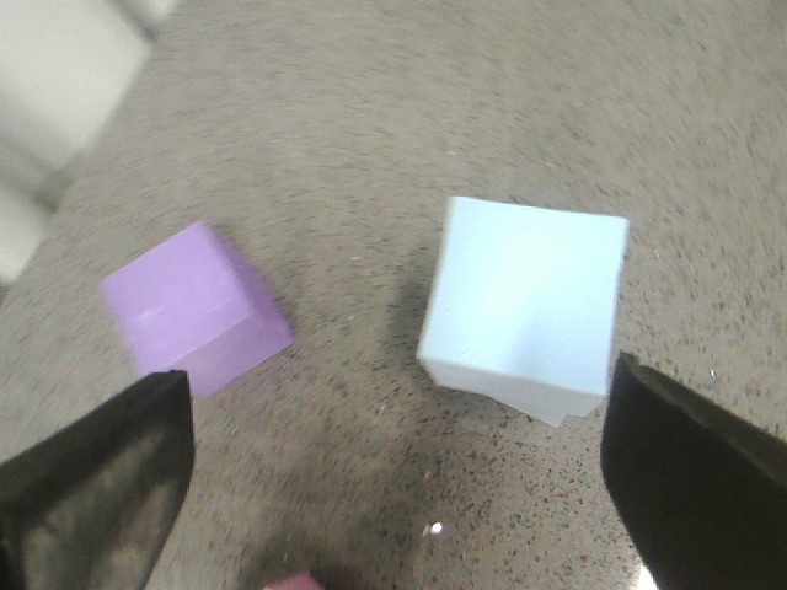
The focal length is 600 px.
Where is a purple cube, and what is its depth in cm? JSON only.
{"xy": [194, 310], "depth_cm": 28.3}
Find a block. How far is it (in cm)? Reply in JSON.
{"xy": [518, 332], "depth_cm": 19.4}
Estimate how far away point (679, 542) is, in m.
0.084
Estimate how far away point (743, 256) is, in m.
0.308
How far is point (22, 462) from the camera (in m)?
0.071
